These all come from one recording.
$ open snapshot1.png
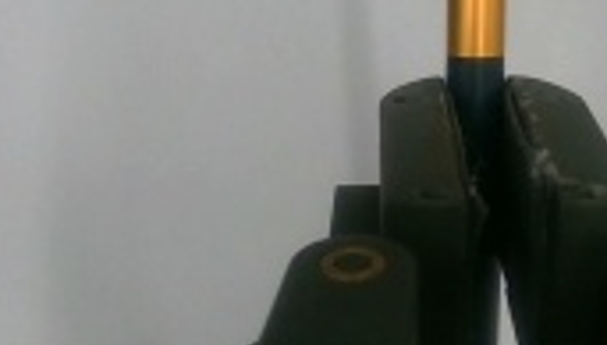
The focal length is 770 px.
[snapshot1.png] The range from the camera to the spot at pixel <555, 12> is 0.174 m.
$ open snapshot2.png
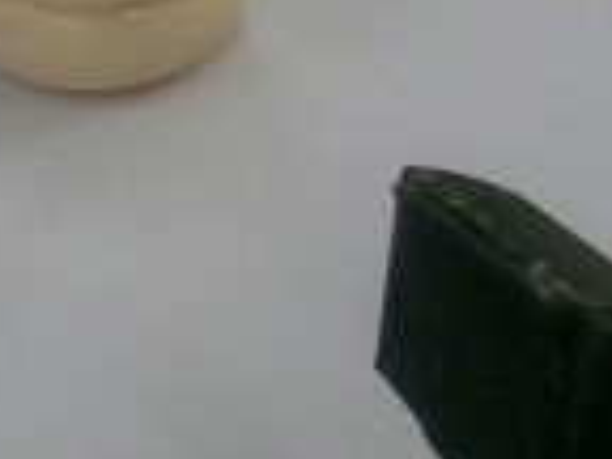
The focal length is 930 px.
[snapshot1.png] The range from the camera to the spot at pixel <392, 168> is 0.084 m.
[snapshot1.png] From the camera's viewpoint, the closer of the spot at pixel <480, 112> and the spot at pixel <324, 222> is the spot at pixel <480, 112>.
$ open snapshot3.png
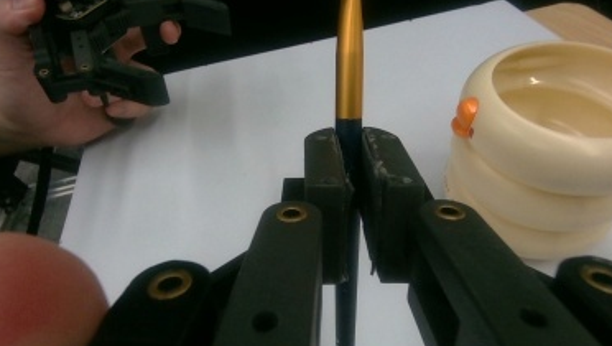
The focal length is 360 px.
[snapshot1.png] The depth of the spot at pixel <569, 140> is 0.085 m.
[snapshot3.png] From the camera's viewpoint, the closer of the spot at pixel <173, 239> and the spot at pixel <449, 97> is the spot at pixel <173, 239>.
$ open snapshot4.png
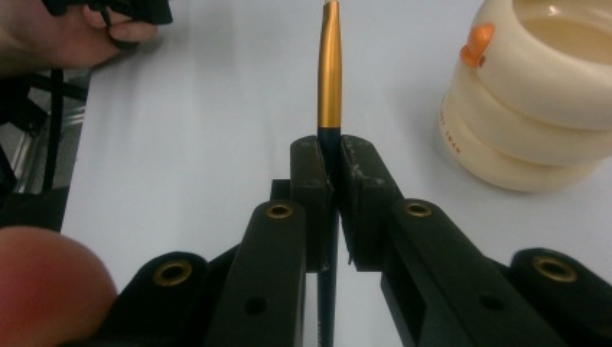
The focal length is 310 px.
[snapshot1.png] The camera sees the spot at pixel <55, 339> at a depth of 0.180 m.
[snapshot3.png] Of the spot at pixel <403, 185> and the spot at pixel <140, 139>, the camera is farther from the spot at pixel <140, 139>.
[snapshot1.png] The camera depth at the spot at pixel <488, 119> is 0.098 m.
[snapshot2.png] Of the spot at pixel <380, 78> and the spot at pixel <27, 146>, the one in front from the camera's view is the spot at pixel <27, 146>.
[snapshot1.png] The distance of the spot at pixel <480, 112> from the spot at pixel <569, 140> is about 0.015 m.
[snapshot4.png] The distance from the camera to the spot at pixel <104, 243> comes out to 0.225 m.
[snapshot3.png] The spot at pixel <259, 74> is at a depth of 0.399 m.
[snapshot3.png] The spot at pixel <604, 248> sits 0.216 m from the camera.
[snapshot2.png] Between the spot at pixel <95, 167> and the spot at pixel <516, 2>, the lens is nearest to the spot at pixel <95, 167>.
